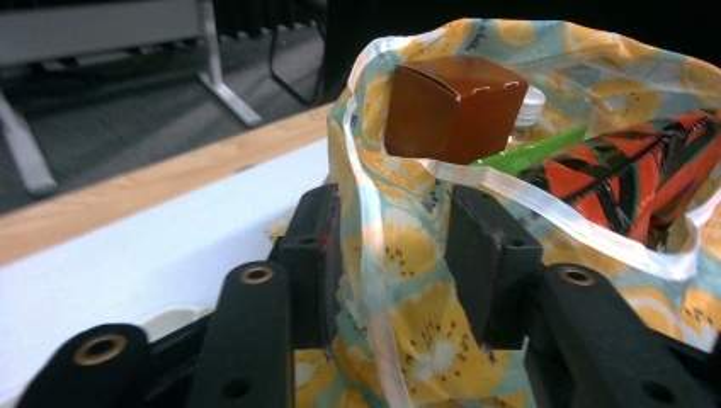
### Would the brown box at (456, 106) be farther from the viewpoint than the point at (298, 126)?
no

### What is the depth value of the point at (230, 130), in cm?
150.7cm

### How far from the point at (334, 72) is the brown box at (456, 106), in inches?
55.4in

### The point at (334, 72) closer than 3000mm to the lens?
yes

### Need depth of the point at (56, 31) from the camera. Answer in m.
1.273m

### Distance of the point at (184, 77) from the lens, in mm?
1768mm

